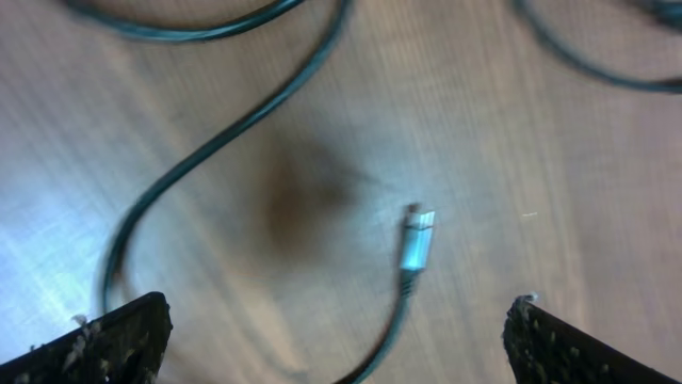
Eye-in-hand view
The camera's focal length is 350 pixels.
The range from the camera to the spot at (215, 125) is 14 centimeters.
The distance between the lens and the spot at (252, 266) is 15 centimeters.
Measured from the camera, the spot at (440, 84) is 16 centimeters away.
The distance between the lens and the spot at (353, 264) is 16 centimeters.
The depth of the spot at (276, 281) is 16 centimeters.
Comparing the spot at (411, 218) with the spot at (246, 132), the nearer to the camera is the spot at (246, 132).
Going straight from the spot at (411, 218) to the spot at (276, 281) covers 7 centimeters.
